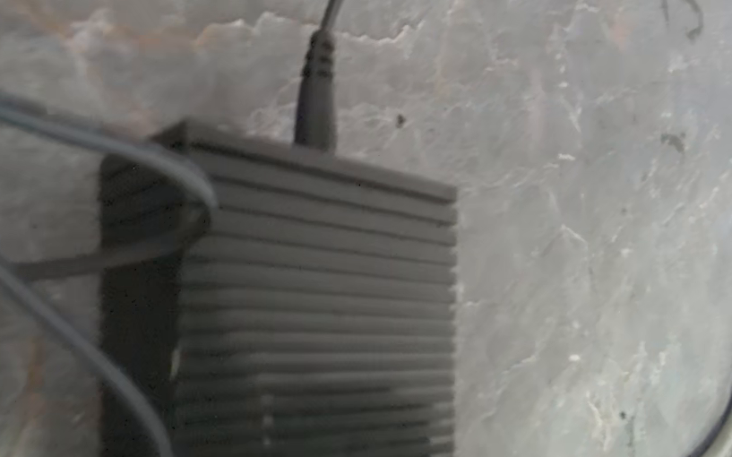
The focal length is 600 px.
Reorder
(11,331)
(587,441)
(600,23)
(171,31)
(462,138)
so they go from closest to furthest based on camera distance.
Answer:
(11,331), (171,31), (462,138), (587,441), (600,23)

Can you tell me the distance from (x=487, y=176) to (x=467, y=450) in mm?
74

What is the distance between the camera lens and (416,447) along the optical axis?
114mm

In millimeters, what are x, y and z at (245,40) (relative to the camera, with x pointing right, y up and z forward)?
(-26, 37, 131)

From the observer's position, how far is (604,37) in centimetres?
26.9

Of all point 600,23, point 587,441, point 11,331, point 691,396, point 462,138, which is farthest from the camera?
point 691,396

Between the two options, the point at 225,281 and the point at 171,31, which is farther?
the point at 171,31

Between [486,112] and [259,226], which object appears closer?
[259,226]

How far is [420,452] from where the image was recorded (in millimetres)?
114

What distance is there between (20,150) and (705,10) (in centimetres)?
35.1

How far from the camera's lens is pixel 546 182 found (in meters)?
0.223

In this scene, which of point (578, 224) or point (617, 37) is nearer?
point (578, 224)

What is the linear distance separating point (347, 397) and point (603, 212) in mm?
175

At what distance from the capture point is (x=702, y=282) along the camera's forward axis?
32.2cm

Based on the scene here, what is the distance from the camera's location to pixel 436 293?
12.2cm

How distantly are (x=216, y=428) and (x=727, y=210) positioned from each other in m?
0.337

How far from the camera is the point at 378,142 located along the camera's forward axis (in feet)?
0.527

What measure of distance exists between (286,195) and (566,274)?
15.3 cm

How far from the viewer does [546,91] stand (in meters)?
0.229

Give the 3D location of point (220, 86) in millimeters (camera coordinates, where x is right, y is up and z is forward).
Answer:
(-30, 27, 124)

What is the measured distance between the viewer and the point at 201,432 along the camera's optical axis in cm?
8.0

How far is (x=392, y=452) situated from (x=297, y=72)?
0.080m

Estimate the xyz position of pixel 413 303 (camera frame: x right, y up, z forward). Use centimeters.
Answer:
(0.8, -1.3, 11.6)
